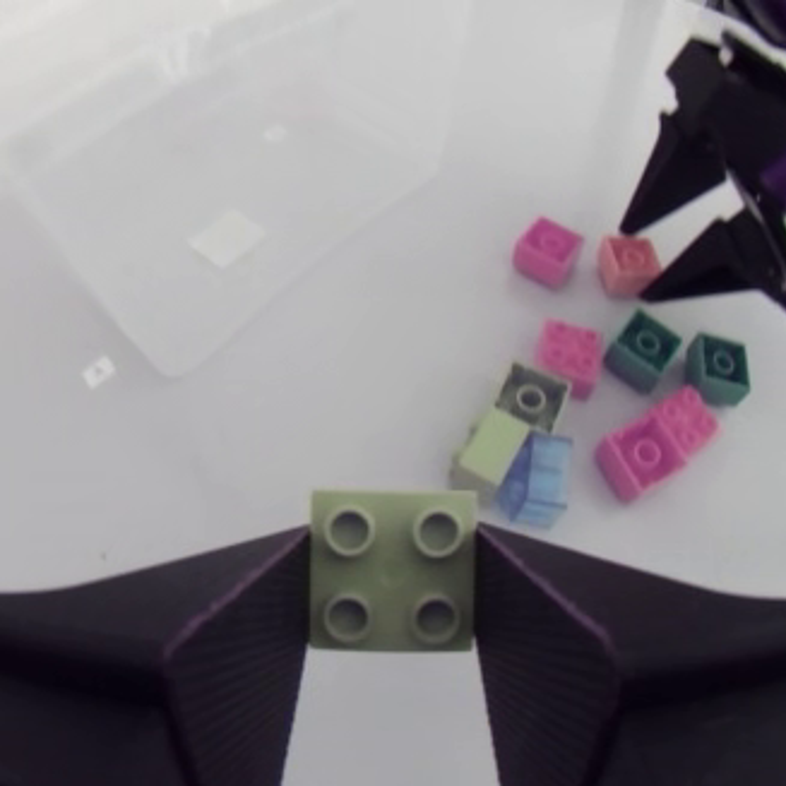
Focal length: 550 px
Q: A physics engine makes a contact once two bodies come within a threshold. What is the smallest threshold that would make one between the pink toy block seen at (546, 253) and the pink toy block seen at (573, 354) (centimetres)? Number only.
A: 3.7
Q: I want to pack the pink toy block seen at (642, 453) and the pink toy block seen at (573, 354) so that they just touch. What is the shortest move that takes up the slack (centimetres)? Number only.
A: 2.6
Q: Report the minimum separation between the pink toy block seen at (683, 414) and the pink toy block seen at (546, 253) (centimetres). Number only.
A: 8.8
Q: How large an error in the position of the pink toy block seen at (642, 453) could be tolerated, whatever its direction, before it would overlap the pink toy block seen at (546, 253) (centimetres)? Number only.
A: 9.3
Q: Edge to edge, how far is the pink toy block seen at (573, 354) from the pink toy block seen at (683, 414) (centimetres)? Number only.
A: 3.2
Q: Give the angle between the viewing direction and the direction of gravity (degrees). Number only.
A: 30
